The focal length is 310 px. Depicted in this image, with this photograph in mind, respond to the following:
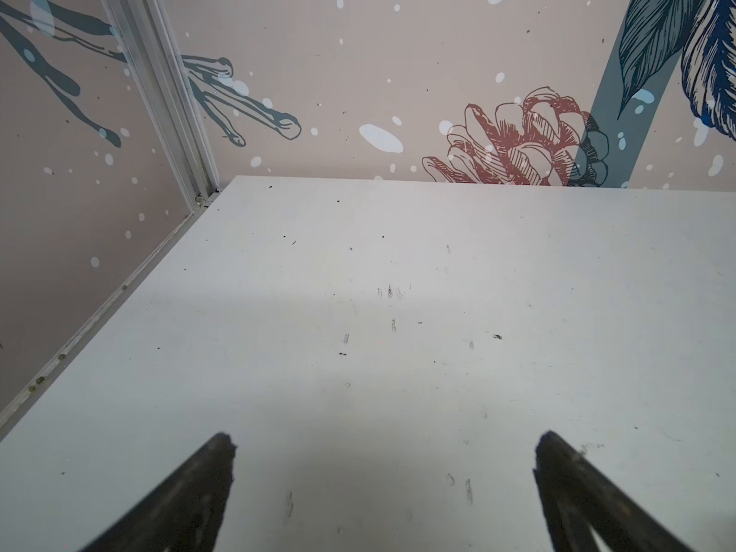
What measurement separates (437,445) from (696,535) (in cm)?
13.4

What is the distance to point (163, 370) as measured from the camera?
9.18 inches

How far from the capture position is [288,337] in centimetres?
25.1

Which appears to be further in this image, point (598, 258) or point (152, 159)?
point (152, 159)

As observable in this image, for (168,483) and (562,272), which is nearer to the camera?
(168,483)

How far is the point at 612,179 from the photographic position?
439 mm

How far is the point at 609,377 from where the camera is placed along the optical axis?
0.217m

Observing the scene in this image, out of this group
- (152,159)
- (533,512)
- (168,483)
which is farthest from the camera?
(152,159)

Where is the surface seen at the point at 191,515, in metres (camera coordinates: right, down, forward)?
(-0.043, 0.055, 0.079)

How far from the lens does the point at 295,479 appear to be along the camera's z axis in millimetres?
180

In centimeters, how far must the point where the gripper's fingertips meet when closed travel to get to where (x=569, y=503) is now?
5.1

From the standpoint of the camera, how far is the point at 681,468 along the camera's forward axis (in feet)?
0.575

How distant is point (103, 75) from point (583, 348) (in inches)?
20.54

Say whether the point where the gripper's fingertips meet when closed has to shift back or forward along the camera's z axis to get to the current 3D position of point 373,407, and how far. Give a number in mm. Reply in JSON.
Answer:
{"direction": "forward", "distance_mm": 113}

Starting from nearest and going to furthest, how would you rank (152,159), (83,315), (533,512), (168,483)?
(168,483)
(533,512)
(83,315)
(152,159)

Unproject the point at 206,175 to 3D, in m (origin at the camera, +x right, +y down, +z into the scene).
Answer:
(-0.236, -0.139, 0.467)

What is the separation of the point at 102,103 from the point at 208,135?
0.405 feet

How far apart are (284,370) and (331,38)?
360 mm

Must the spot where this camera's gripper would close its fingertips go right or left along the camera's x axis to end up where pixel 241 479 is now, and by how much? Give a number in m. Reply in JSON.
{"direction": "left", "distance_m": 0.075}

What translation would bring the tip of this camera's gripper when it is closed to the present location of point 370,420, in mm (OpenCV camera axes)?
(-1, 38, 107)

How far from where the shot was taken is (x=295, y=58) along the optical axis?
38.6 centimetres

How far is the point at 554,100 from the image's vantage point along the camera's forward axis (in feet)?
1.277

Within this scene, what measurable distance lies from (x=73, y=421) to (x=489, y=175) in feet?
1.619

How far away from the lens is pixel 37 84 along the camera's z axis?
10.96 inches

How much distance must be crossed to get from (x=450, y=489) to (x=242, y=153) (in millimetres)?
459

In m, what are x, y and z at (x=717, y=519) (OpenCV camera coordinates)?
(0.185, 0.120, 0.158)

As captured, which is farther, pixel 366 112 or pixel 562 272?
pixel 366 112
